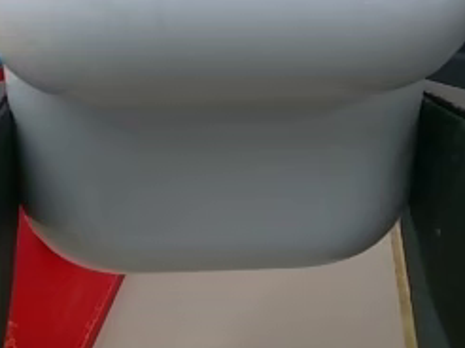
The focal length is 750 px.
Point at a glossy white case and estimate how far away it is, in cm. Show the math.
Pixel: (233, 84)
Edges: (7, 87), (432, 75)
Size in the image = √((432 − 7)² + (87 − 75)²) = 425 px
True size ≈ 4.7 cm
Distance = focal length × true size ÷ size in the image = 750 × 4.7 ÷ 425 = 8.3 cm
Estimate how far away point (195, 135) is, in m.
0.085
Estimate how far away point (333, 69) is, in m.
0.075
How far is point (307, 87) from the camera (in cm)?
7.7
